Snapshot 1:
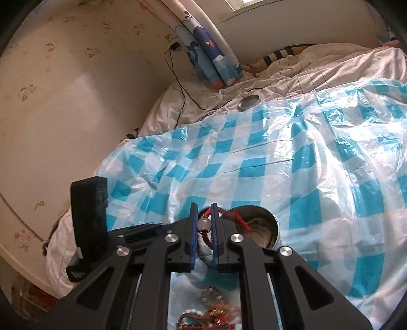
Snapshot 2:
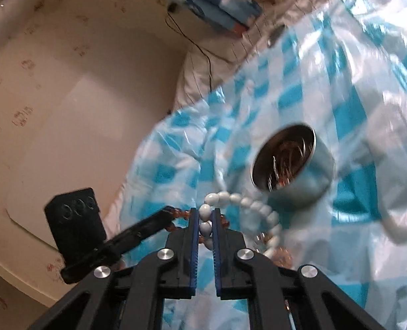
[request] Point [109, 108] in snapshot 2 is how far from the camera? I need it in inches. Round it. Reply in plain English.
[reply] Estimated at 36 inches.
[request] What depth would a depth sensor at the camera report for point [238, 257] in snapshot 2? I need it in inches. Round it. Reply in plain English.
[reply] Close to 3 inches.
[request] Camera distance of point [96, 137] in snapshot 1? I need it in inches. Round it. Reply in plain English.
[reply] Close to 28 inches.
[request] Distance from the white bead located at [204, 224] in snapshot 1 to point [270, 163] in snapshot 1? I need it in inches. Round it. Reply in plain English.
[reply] Looks like 10 inches.
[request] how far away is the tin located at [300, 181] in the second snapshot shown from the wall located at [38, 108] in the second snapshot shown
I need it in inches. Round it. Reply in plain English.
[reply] Best guess: 44 inches.
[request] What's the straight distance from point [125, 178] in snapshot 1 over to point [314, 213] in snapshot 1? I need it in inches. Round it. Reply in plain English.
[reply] 19 inches
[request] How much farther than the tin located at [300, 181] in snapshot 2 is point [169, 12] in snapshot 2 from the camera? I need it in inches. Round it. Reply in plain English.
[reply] About 28 inches.
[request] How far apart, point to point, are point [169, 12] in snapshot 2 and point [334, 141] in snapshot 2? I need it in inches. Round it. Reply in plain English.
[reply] ~45 inches
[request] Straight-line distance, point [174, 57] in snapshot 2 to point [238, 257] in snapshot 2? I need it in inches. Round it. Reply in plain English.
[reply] roughly 51 inches
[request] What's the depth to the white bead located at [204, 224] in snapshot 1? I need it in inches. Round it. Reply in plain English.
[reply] Maybe 5 inches.
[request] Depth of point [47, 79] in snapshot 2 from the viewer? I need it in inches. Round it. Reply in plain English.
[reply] The camera is 31 inches from point [47, 79] in snapshot 2.
